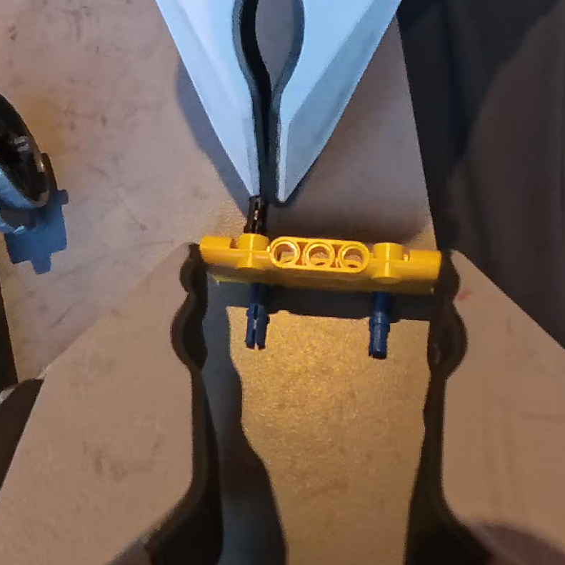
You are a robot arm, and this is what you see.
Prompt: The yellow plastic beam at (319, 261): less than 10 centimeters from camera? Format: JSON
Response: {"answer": false}

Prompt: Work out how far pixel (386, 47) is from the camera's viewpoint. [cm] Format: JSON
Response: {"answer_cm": 17.7}

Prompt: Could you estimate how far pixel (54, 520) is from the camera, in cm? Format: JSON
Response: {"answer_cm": 7.1}

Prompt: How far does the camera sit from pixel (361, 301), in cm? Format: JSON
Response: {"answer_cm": 15.4}

